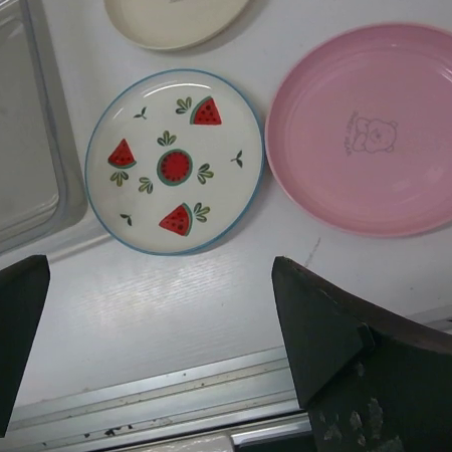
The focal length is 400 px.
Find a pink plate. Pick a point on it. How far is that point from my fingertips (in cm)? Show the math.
Where the fingertips would meet: pixel (158, 266), depth ≈ 14.9 cm
Pink plate: pixel (376, 129), depth ≈ 37.2 cm
Ahead = object depth − fingertip depth = 37.2 − 14.9 = 22.3 cm
Right of the fingertips ≈ 19.8 cm
Down from the fingertips ≈ -10.2 cm
Distance = √(ahead² + right² + down²) = √(22.3² + 19.8² + (-10.2)²) = 31.5 cm
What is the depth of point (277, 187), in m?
0.399
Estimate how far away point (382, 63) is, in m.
0.376
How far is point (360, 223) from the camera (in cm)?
35.9
